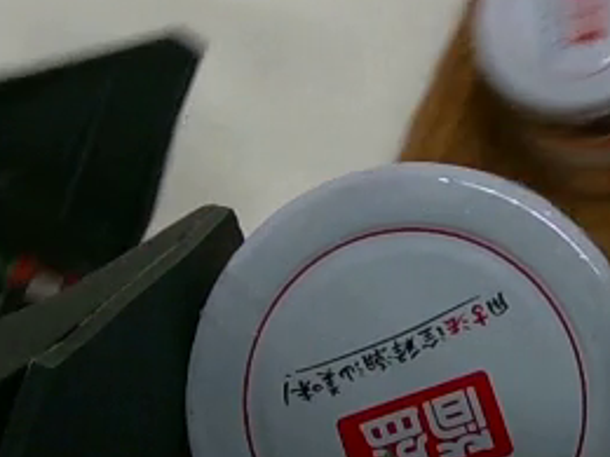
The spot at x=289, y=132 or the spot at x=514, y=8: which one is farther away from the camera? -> spot at x=289, y=132
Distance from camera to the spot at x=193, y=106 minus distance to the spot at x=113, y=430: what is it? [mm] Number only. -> 348
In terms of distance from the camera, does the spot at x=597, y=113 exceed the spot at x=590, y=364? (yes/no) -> yes
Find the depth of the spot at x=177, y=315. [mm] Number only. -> 121
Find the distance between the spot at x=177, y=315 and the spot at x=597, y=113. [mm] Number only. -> 188
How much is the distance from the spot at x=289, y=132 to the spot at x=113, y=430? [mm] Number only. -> 329
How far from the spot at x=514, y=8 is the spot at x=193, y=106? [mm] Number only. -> 205
